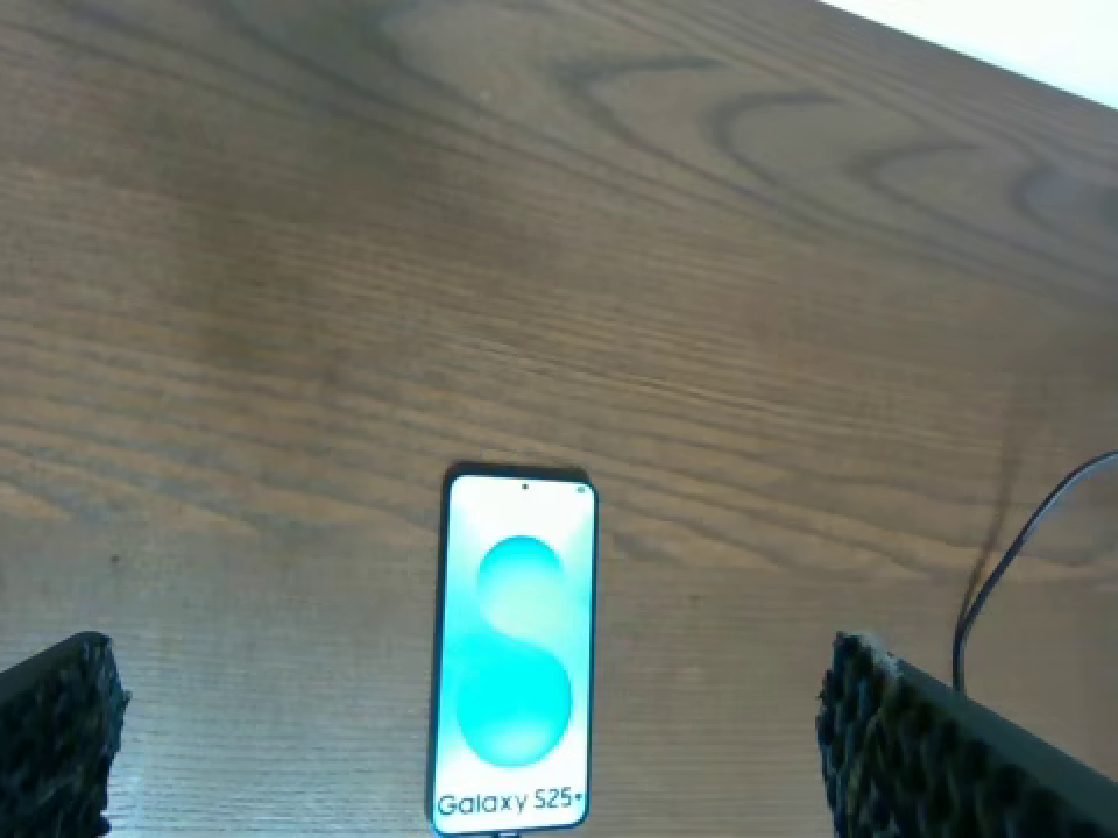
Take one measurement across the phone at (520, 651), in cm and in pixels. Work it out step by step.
Physical span ≈ 7.4 cm
Edges: (436, 648), (592, 655)
Apparent span = √((592 - 436)² + (655 - 648)²) = 156 px
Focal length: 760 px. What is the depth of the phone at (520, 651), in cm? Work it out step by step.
Distance from the camera = focal length · physical span / apparent span = 760 · 7.4 / 156 = 36.1 cm
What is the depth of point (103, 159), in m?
0.317
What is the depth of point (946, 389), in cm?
46.0
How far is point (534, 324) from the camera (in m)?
0.373
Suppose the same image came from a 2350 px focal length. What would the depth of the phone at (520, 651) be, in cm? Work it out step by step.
Distance from the camera = focal length · physical span / apparent span = 2350 · 7.4 / 156 = 111.5 cm
